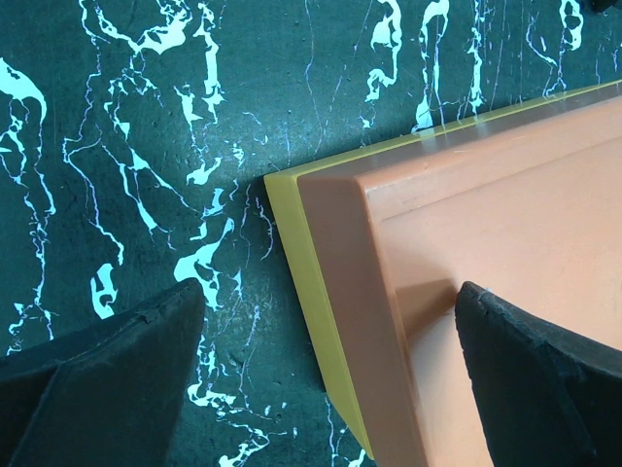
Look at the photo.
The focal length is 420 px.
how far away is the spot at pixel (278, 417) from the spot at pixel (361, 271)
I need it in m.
0.191
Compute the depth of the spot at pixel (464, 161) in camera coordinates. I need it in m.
0.136
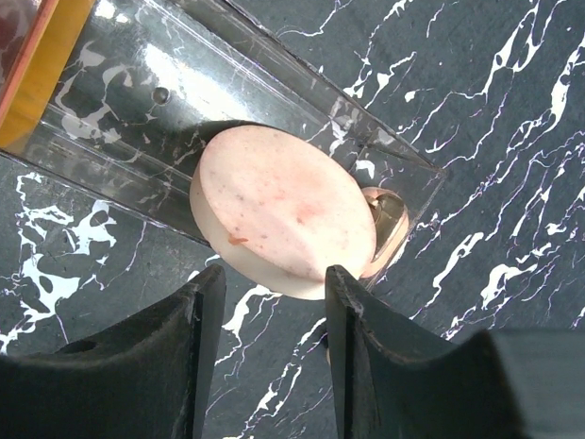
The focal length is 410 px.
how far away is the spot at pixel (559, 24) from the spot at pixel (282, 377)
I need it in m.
0.291
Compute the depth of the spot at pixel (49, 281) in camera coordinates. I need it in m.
0.204
